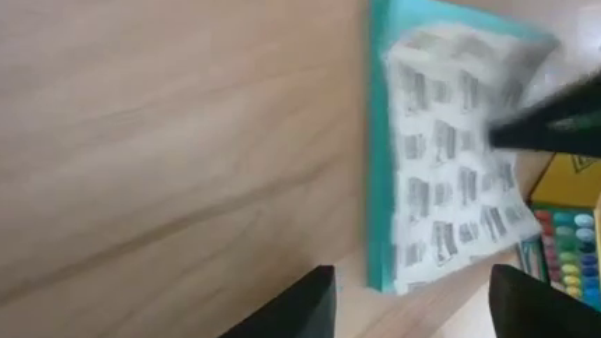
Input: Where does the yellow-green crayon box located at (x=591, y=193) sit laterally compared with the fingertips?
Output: 0.081 metres to the right.
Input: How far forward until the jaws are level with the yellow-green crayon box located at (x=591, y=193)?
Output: Approximately 0.079 metres.
